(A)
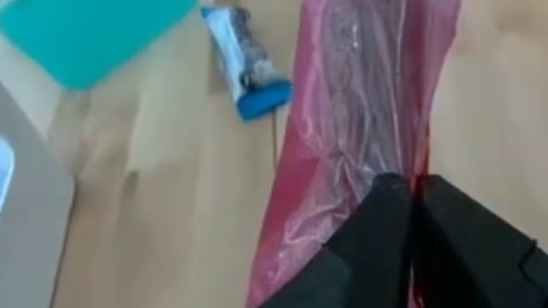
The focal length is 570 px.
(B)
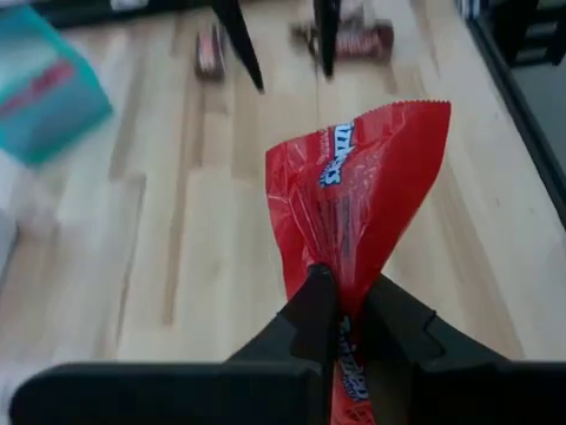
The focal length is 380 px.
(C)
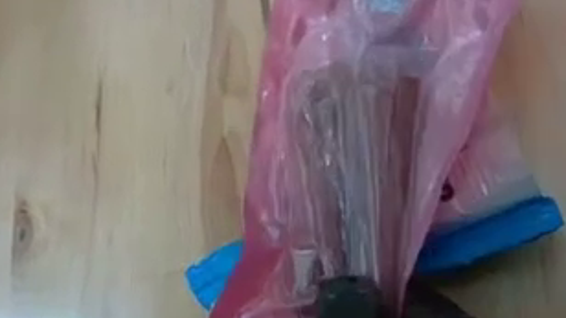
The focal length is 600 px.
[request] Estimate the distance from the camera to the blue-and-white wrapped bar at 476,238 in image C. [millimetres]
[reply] 105 mm.
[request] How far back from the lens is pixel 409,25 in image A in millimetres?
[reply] 119 mm.
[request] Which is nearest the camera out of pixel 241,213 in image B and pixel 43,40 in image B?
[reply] Pixel 241,213 in image B.
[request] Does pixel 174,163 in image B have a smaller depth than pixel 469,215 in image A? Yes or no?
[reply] No.
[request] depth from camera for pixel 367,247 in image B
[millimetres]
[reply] 91 mm.
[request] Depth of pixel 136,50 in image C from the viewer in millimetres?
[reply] 175 mm.
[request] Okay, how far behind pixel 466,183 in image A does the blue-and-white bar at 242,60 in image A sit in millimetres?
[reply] 77 mm.
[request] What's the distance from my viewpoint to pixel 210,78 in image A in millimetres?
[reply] 356 mm.
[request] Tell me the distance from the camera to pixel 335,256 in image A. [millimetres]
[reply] 73 mm.
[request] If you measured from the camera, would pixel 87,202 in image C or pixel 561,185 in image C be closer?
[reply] Pixel 561,185 in image C.
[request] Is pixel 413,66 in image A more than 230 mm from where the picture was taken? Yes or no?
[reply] No.
